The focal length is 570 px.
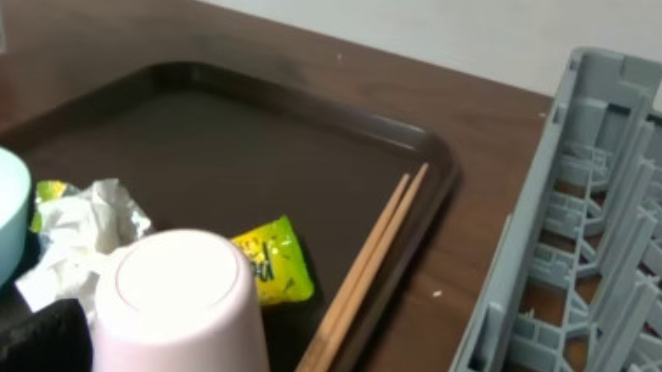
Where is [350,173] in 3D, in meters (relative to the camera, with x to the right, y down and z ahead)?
(0.016, -0.010, 0.430)

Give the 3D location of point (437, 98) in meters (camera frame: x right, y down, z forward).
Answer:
(0.107, -0.087, 0.553)

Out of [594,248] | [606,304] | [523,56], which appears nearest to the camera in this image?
[606,304]

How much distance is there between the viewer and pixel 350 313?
1.009 feet

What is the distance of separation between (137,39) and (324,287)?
0.403m

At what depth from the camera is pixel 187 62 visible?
21.09 inches

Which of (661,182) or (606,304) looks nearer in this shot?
(606,304)

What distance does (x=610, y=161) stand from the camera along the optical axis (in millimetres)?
448

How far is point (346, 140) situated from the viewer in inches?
18.53

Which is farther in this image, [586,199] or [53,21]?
[53,21]

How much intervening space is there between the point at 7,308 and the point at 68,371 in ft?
0.797

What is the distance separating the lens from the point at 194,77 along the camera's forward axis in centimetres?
53.0

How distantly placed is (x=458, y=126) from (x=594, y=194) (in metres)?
0.135

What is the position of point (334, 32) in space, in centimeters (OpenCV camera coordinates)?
(0.5, -18.3, 66.4)

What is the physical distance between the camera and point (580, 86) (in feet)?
1.431

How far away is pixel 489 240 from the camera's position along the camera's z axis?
380 millimetres

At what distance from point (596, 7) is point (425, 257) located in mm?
331

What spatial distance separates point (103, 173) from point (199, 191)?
0.223ft

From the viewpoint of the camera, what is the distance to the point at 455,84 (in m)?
0.584

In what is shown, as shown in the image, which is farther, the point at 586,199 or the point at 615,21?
the point at 615,21

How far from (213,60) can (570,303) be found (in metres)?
0.412

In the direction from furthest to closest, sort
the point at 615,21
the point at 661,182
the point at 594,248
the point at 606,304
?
the point at 615,21
the point at 661,182
the point at 594,248
the point at 606,304

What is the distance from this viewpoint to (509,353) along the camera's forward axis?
295mm
